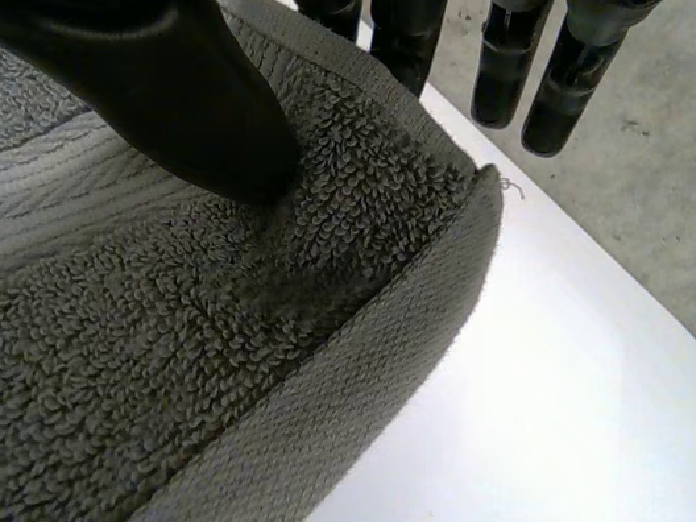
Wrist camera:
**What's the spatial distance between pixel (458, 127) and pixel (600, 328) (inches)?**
About 10 in apart.

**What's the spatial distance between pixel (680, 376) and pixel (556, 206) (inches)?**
About 8 in apart.

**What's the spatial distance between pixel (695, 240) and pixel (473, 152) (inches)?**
About 10 in apart.

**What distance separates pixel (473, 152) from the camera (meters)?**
It's roughly 0.54 m from the lens.

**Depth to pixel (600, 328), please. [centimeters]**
Roughly 44 cm from the viewpoint.

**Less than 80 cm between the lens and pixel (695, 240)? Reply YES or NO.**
YES.

